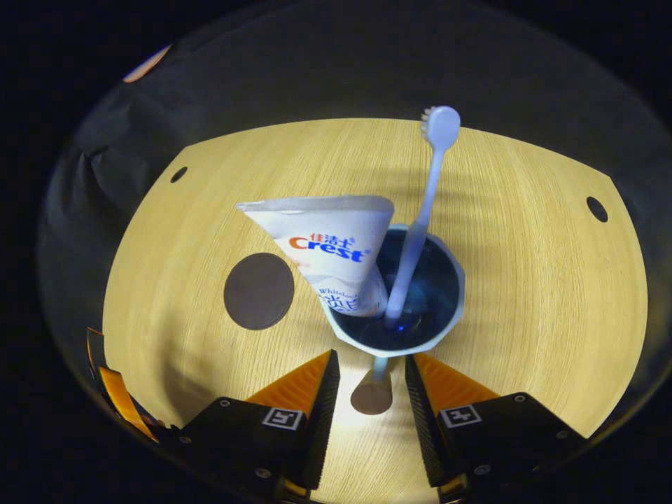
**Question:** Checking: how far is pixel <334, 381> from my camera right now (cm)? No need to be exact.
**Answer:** 12 cm.

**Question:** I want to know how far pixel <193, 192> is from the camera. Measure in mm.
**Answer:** 365 mm.

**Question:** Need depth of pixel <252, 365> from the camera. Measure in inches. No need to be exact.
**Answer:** 8 in.

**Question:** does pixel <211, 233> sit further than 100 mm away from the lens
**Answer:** Yep.

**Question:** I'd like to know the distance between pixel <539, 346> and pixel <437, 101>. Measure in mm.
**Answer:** 394 mm.

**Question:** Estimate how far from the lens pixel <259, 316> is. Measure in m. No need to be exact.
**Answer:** 0.23 m.

